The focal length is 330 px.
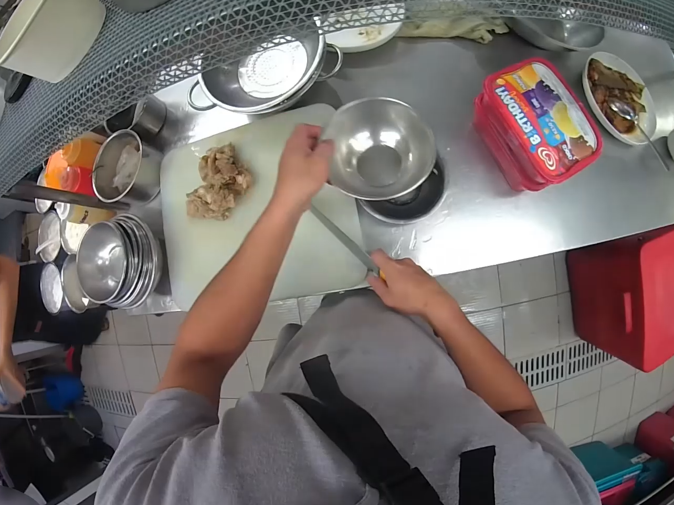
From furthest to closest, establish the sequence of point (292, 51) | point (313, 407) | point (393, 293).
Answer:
point (292, 51) → point (393, 293) → point (313, 407)

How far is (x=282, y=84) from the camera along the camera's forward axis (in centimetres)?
54.4

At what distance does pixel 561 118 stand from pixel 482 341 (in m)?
0.37

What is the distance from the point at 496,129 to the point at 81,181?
85.4cm

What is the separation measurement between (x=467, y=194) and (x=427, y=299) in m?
0.25

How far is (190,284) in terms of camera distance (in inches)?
23.38

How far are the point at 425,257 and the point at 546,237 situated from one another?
24.9 centimetres

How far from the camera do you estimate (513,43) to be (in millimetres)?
540

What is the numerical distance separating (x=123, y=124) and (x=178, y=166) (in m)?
0.23

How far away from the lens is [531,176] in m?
0.43

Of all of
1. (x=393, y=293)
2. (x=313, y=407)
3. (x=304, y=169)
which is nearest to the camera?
(x=313, y=407)

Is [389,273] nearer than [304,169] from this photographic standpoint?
No

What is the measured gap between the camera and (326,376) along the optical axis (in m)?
0.25

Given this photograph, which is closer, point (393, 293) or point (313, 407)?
point (313, 407)

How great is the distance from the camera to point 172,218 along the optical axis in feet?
1.93

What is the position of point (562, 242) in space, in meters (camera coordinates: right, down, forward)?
(0.441, -0.018, 0.522)

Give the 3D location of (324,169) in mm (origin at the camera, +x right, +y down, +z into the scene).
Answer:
(-15, -100, 386)

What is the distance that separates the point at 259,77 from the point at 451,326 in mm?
552

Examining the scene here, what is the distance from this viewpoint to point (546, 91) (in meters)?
0.40

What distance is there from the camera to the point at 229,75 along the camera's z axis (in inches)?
21.59

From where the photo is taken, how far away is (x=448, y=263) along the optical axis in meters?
0.55

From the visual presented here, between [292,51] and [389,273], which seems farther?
[292,51]

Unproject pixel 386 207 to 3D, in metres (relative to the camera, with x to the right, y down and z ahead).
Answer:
(0.084, -0.075, 0.536)
